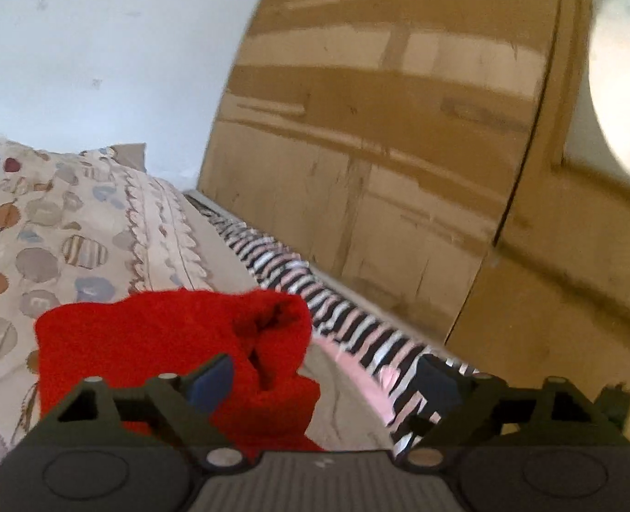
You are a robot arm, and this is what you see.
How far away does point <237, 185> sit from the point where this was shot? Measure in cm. It's about 133.5 centimetres away.
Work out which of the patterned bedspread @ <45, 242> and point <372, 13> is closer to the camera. Pretty sure it's the patterned bedspread @ <45, 242>.
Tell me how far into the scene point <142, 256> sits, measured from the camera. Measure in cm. 48.7 centimetres, roughly.
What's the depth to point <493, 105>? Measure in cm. The depth is 62.8 centimetres.
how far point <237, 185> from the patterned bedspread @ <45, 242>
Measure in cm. roughly 98.2 centimetres
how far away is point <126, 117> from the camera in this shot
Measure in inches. Maybe 47.1 inches.
